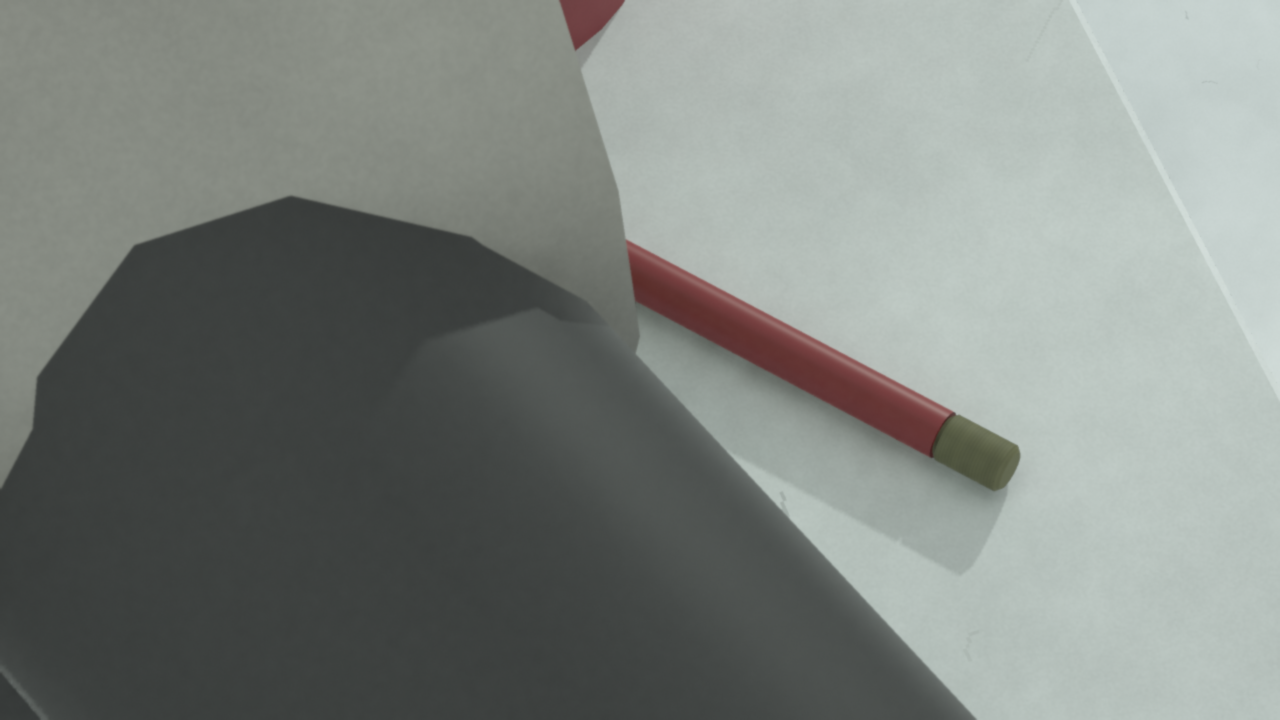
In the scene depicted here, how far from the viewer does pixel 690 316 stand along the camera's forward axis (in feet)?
3.239

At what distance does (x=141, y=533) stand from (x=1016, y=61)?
0.492 m

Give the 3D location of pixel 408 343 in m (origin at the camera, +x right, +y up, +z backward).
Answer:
(-0.025, 0.002, -0.564)

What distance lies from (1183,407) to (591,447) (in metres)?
0.434

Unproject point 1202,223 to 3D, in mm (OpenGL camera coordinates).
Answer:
(219, 53, -2045)

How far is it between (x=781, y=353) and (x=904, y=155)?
5.8 cm

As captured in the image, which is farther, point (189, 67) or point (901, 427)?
point (901, 427)

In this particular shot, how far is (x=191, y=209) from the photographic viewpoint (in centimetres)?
56.8

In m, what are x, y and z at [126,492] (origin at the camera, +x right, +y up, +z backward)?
(-0.055, -0.014, -0.561)

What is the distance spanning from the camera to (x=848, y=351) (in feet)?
3.253

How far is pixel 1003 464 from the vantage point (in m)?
0.967

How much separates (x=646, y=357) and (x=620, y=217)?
0.403m

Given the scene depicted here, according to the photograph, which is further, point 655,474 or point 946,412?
point 946,412

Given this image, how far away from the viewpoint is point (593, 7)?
1.026 meters

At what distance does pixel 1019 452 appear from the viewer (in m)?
0.970

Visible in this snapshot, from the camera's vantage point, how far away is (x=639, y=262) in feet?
3.252

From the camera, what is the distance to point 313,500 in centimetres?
55.6

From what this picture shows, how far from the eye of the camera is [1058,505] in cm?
97.2

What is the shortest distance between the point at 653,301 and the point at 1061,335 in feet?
0.254

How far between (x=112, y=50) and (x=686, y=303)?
1.397ft
